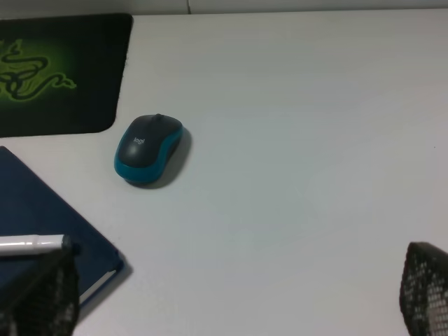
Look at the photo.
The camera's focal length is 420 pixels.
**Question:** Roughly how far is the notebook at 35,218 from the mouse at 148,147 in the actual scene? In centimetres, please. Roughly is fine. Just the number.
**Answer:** 13

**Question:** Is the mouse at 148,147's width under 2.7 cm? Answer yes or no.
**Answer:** no

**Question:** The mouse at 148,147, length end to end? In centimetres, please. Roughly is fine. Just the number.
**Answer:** 8

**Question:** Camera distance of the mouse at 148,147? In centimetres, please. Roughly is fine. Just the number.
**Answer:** 43

